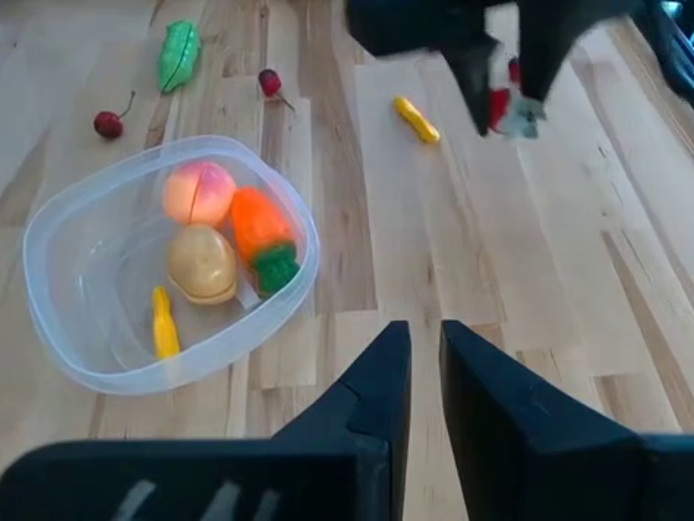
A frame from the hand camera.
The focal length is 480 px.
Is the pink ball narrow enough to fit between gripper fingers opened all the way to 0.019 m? No.
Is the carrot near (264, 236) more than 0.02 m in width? Yes.
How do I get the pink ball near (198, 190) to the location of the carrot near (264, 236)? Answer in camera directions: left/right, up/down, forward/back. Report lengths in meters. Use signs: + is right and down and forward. [+0.047, +0.031, -0.006]
